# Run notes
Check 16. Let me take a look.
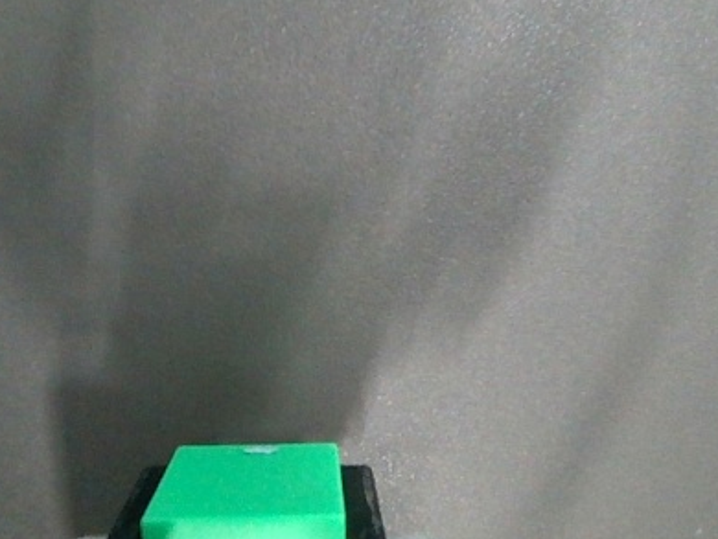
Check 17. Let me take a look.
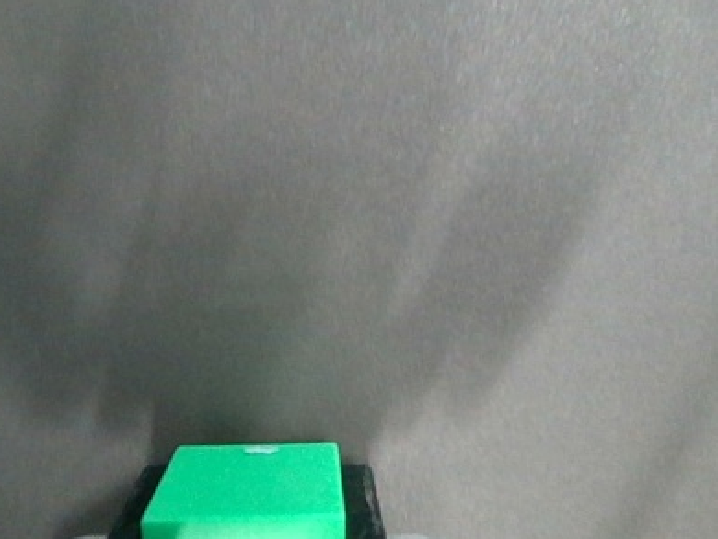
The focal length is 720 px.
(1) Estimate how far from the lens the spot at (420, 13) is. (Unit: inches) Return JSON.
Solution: {"value_in": 5.9}
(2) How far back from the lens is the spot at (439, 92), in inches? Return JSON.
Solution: {"value_in": 6.0}
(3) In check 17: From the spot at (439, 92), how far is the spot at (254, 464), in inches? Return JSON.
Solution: {"value_in": 3.4}
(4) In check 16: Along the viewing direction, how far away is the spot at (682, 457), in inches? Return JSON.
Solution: {"value_in": 7.4}
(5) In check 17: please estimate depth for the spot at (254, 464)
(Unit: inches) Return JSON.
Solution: {"value_in": 5.8}
